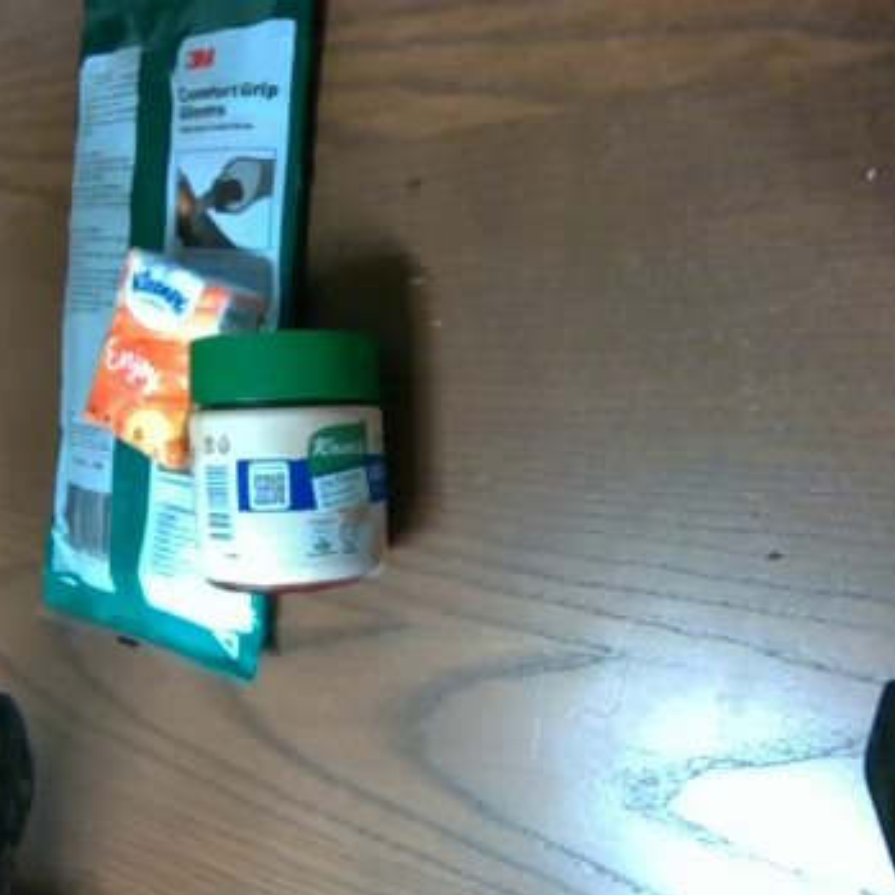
Which side of the photo is the jar on, right or left? left
Rotating the picture 90 degrees counterclockwise, which would sit farther left, the package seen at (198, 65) or the jar? the package
If you counted objects on each side of the photo's vertical midline, which side's count, left or right, would include the package? left
